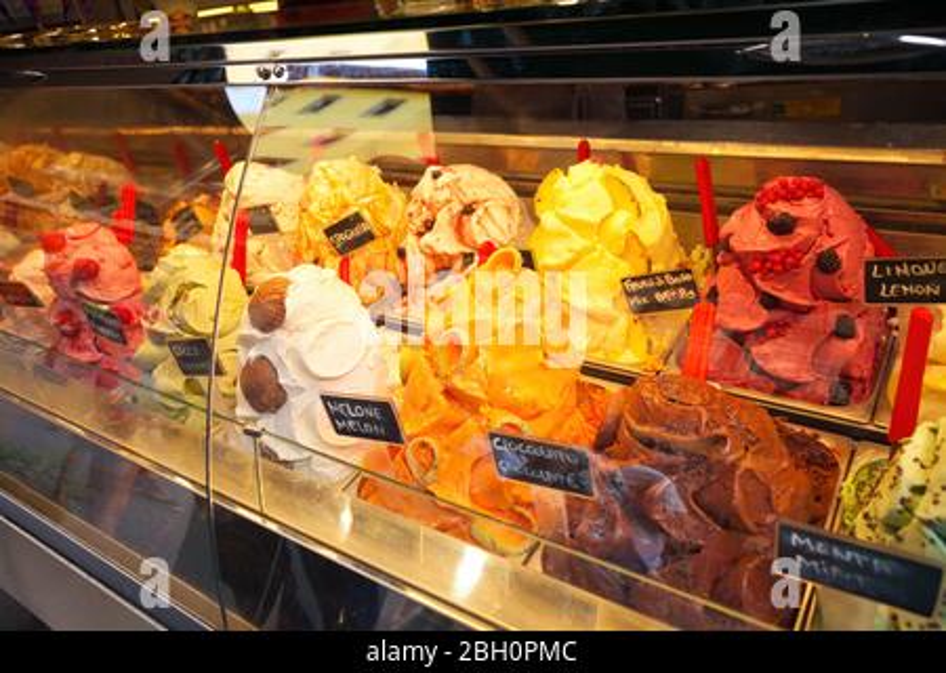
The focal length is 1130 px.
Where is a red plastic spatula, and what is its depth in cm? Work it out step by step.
Position in the image: (703, 308)
Edges: (698, 377), (707, 160)
Span in the image = sqrt((707 - 698)**2 + (377 - 160)**2) = 217 px
Real span ~ 20.1 cm
Depth = focal length * real span / span in the image = 1130 * 20.1 / 217 = 104.7 cm
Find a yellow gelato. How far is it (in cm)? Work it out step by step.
Position in the image: (610, 253)
Edges: (577, 165), (648, 366)
Span in the image = sqrt((648 - 577)**2 + (366 - 165)**2) = 213 px
Real span ~ 21.4 cm
Depth = focal length * real span / span in the image = 1130 * 21.4 / 213 = 113.5 cm
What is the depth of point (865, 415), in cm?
100.8
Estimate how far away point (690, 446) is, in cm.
88.2
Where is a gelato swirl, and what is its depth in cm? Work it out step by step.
Position in the image: (692, 499)
Edges: (547, 570), (816, 440)
Span in the image = sqrt((816 - 547)**2 + (570 - 440)**2) = 299 px
Real span ~ 23.3 cm
Depth = focal length * real span / span in the image = 1130 * 23.3 / 299 = 88.1 cm
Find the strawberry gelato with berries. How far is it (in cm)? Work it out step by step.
Position in the image: (795, 297)
Edges: (785, 177), (806, 400)
Span in the image = sqrt((806 - 785)**2 + (400 - 177)**2) = 224 px
Real span ~ 20.4 cm
Depth = focal length * real span / span in the image = 1130 * 20.4 / 224 = 102.9 cm
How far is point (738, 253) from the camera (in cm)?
104.5
